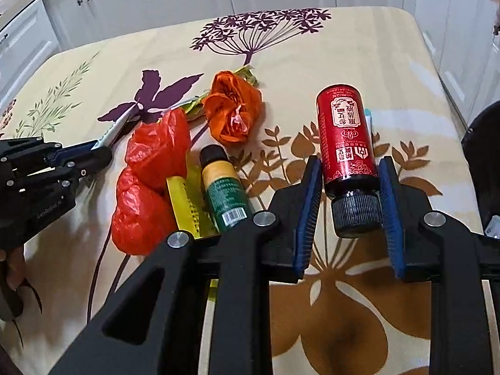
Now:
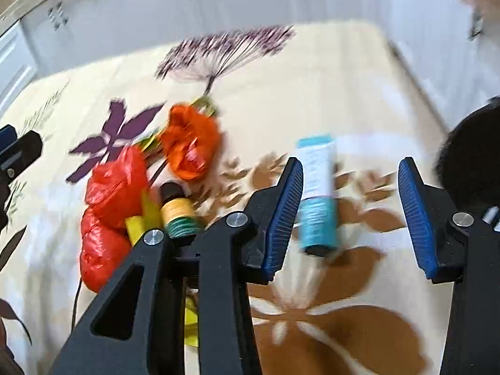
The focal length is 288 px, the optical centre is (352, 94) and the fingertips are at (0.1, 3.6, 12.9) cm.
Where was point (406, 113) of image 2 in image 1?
[440, 94]
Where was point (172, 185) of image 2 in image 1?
[214, 148]
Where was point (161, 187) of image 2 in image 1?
[201, 151]
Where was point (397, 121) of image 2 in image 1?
[432, 100]
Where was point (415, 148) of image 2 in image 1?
[449, 126]
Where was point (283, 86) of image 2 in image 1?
[322, 63]
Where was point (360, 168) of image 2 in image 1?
[396, 140]
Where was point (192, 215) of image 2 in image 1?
[234, 176]
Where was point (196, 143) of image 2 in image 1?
[241, 109]
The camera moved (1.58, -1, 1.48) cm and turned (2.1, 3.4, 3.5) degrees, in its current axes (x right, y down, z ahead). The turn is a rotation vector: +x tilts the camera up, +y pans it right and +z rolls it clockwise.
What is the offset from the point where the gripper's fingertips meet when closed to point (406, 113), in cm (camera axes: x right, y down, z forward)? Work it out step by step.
Same point in image 1: (440, 94)
Lens distortion: too large to triangulate
Depth by eye ≈ 21.4 cm
Right of the camera = (x - centre x) · depth / focal length = (406 - 352) · 21.4 / 288 = 4.0 cm
Down from the camera = (y - centre y) · depth / focal length = (113 - 94) · 21.4 / 288 = 1.4 cm
From the fingertips = (right, down, depth) - fingertips = (4.0, 1.4, 21.4) - (0.1, 3.6, 12.9) = (3.9, -2.2, 8.5) cm
Between the fingers? no
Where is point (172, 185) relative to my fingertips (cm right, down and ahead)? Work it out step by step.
Same point in image 1: (214, 148)
Lens distortion: too large to triangulate
Depth by eye ≈ 15.1 cm
Right of the camera ≈ -11.5 cm
Down from the camera ≈ 5.8 cm
From the fingertips = (right, down, depth) - fingertips = (-11.5, 5.8, 15.1) - (0.1, 3.6, 12.9) = (-11.6, 2.2, 2.2) cm
Between the fingers? no
